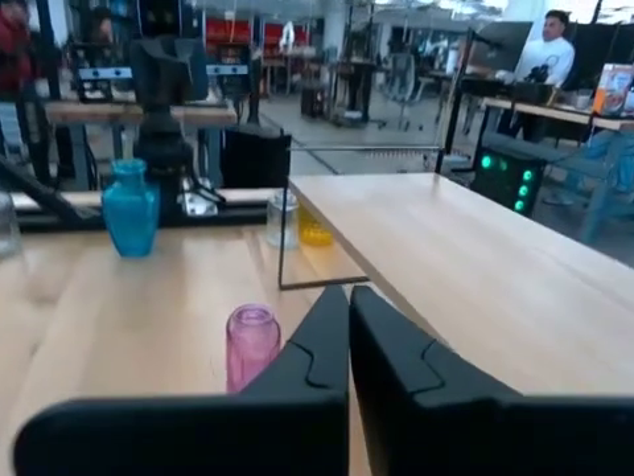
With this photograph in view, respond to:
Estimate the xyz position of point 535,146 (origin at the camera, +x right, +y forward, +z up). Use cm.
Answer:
(172.3, 343.1, 72.6)

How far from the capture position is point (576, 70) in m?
3.71

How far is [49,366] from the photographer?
0.38 metres

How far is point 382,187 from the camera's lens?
491 mm

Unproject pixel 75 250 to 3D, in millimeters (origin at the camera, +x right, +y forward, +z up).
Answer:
(-346, 598, -18)

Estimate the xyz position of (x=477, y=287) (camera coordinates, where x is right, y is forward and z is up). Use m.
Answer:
(0.108, 0.294, -0.033)

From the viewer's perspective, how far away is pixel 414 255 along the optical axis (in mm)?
333

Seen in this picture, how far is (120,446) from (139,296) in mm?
509

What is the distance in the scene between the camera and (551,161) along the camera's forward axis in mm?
3194

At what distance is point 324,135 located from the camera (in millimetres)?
5109

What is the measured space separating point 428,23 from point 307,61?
1.43 metres

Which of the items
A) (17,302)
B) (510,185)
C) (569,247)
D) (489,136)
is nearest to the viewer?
(569,247)

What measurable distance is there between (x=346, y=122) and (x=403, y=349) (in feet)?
17.72

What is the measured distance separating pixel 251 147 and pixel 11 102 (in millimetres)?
1426

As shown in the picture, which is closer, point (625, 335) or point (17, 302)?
point (625, 335)

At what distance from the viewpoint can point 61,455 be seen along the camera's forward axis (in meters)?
0.04

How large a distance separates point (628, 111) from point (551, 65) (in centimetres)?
85.3

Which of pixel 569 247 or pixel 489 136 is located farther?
pixel 489 136

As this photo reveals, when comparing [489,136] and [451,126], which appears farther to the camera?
[451,126]

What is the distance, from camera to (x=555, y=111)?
305.9cm

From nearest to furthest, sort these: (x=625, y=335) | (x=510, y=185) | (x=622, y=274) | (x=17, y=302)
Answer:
(x=625, y=335) → (x=622, y=274) → (x=17, y=302) → (x=510, y=185)

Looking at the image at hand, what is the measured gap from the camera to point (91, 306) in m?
0.48

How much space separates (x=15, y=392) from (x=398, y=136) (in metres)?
5.17
